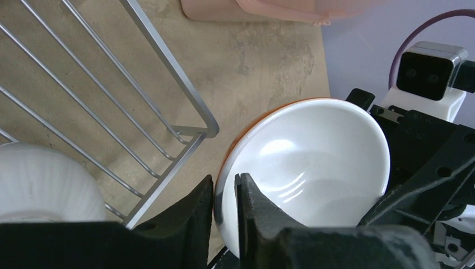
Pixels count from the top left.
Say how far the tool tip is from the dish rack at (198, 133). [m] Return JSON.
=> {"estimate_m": 0.120}
